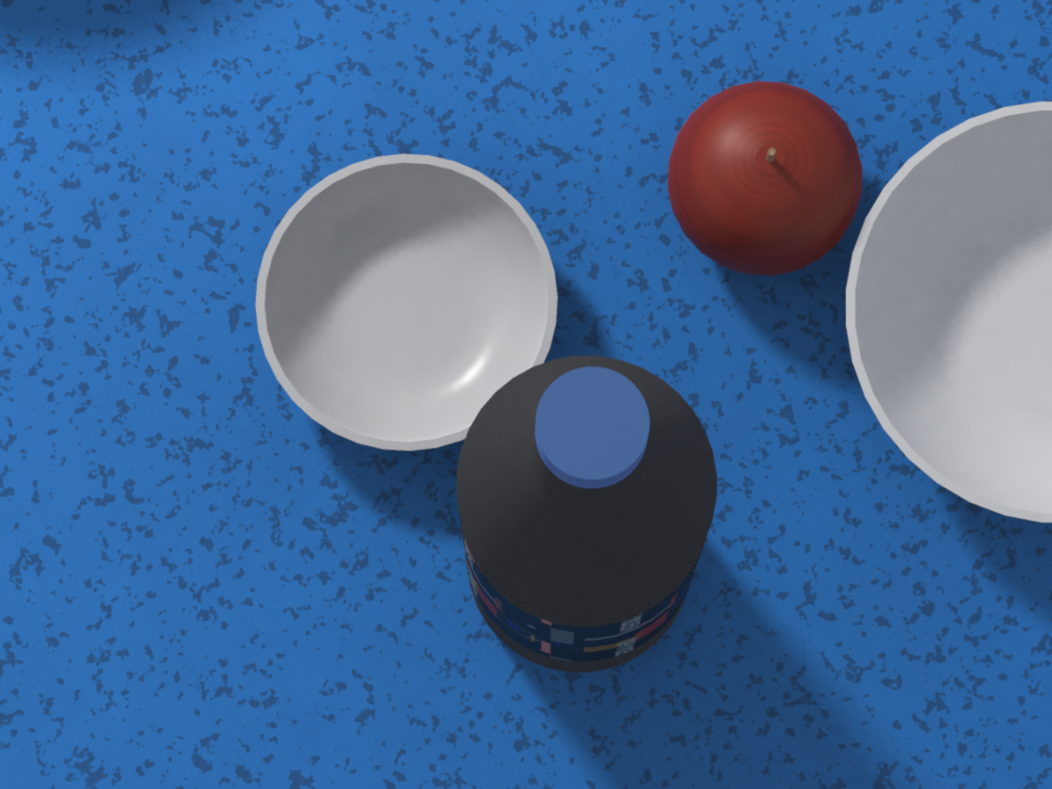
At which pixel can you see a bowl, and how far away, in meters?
[404,300], 1.327 meters

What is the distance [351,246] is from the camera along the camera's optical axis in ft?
4.36

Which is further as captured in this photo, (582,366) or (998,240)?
(998,240)

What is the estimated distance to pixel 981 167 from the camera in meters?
1.32

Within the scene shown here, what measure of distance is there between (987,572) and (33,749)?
0.33 m

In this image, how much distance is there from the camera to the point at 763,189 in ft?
4.19

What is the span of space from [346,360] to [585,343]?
0.08 m

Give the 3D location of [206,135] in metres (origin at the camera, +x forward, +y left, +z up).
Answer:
(1.341, 0.110, 0.089)

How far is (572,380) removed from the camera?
102.1 centimetres

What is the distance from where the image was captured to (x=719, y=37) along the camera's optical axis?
1.35 m

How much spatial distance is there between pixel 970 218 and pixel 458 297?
0.580 ft

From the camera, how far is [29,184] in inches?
52.68

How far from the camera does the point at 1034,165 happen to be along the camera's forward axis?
1321mm

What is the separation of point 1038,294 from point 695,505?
0.829 ft

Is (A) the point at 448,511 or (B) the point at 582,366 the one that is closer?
(B) the point at 582,366

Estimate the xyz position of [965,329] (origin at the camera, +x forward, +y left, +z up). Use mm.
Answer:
(1325, -150, 22)

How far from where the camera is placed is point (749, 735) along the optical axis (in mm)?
1307
